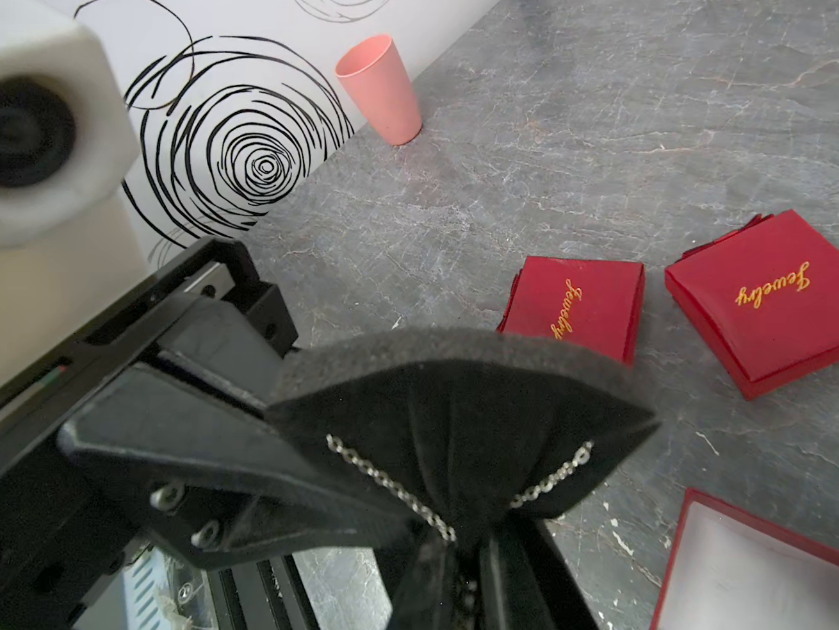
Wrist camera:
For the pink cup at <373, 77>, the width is 3 inches.
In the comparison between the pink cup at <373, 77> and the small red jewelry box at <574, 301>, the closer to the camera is the small red jewelry box.
